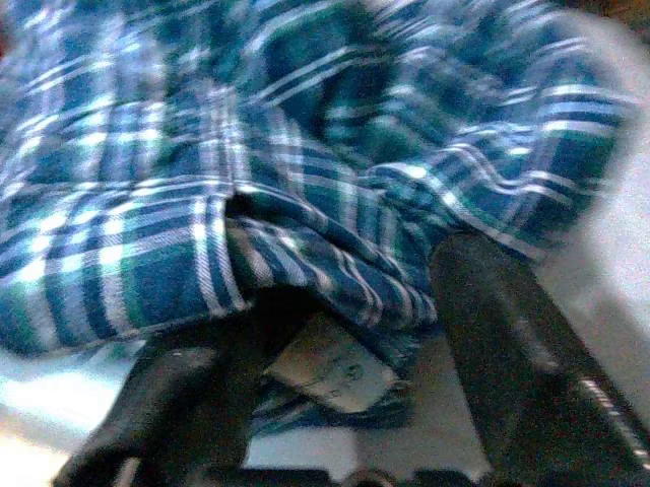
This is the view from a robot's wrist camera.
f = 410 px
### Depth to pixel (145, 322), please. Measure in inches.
Roughly 2.5 in

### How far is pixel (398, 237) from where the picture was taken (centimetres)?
Roughly 10.5 cm

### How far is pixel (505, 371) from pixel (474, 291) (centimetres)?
Roughly 1.6 cm

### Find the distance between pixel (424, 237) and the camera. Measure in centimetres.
Roughly 10.6 cm

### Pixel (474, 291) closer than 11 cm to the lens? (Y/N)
Y

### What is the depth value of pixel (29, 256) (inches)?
Roughly 2.6 in

